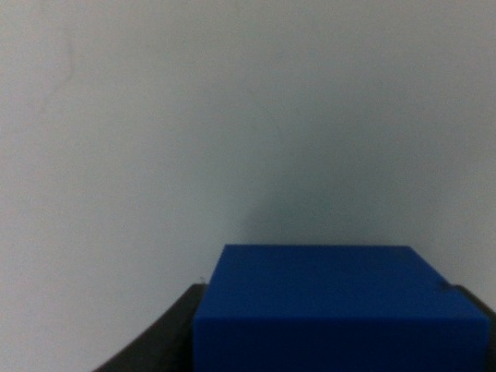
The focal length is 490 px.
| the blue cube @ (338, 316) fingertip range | 23 mm |
